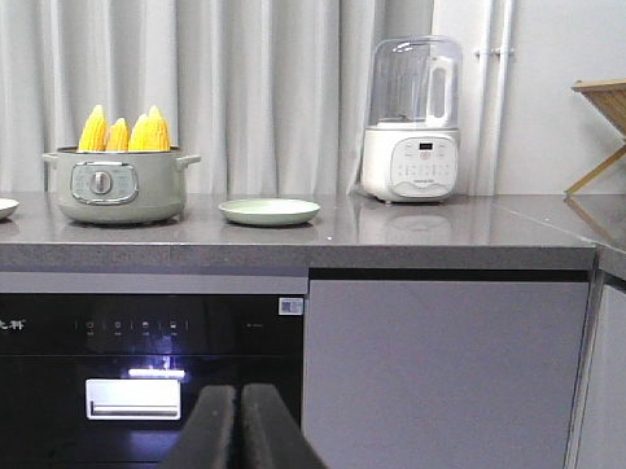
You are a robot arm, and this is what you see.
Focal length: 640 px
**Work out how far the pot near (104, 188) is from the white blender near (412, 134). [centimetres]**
Estimated: 69.6 cm.

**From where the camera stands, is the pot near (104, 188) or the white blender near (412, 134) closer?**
The pot is nearer the lens.

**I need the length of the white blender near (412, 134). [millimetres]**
close to 358 mm

